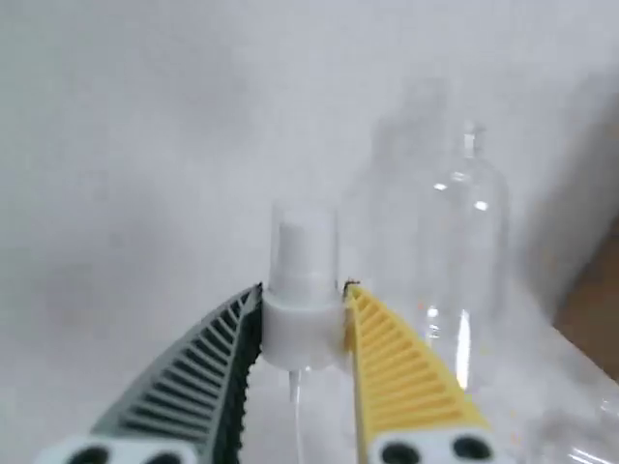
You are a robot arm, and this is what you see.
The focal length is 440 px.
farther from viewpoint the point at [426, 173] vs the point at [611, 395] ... The point at [611, 395].
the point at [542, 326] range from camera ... 21.3 cm.
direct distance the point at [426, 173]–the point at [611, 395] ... 15.4 cm.
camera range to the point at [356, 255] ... 20.1 cm.
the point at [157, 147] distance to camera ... 18.6 cm.
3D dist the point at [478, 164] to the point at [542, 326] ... 8.8 cm.
